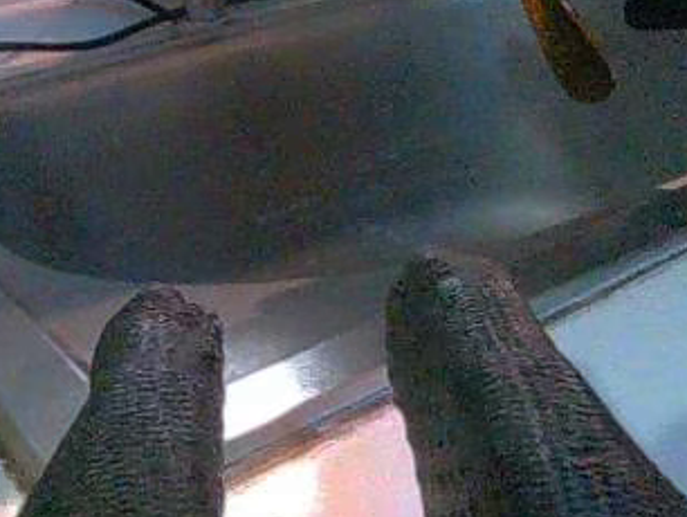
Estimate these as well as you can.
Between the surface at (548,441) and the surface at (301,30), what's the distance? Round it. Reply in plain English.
Taking depth into account, the surface at (548,441) and the surface at (301,30) are 53 centimeters apart.
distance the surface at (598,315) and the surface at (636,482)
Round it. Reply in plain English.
The surface at (636,482) lies at a distance from the surface at (598,315) of about 13 centimeters.
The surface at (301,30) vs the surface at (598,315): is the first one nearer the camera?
No
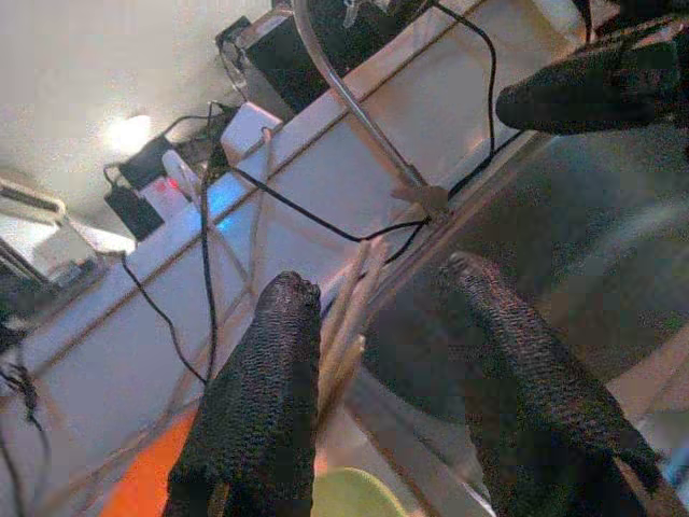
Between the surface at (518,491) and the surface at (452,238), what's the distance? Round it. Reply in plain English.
Taking depth into account, the surface at (518,491) and the surface at (452,238) are 50 centimeters apart.
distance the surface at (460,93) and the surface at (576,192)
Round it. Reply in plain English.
The surface at (576,192) lies at a distance from the surface at (460,93) of about 22 centimeters.
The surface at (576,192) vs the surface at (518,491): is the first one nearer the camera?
No
